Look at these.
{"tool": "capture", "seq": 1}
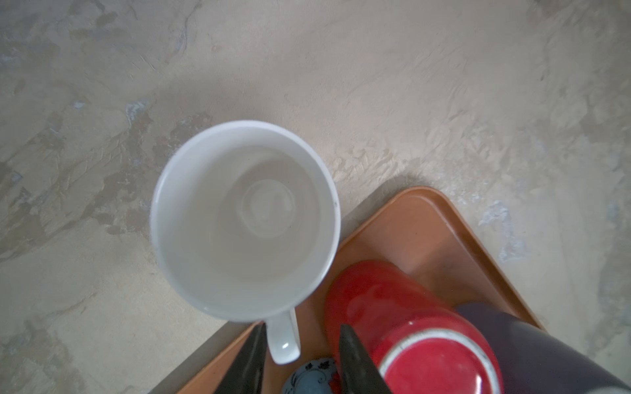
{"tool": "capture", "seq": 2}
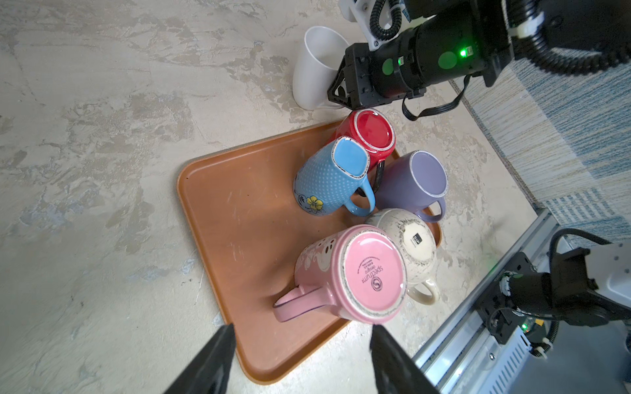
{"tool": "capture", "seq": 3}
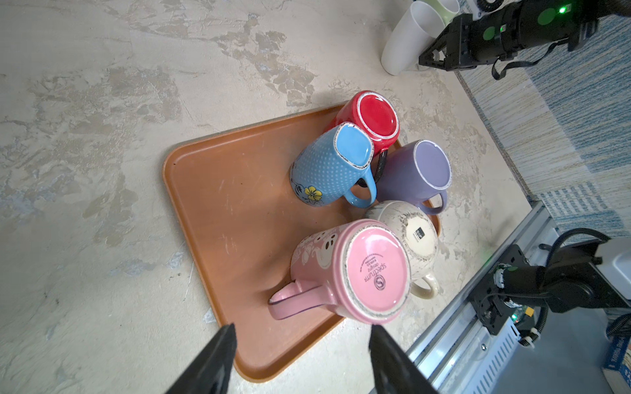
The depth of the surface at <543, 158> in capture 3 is 21.5 in.
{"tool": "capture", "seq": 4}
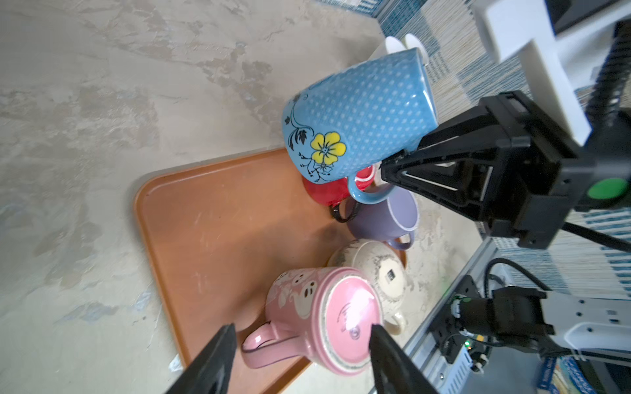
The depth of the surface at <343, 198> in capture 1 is 8.0 in.
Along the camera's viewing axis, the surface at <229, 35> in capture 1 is 7.9 in out.
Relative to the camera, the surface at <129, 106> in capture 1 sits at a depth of 7.6 in.
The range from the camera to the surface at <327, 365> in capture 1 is 7.3 in.
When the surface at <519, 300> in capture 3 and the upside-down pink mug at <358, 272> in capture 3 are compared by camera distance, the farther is the surface at <519, 300> in capture 3.
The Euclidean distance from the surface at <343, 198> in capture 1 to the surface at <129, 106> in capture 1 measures 8.0 in.
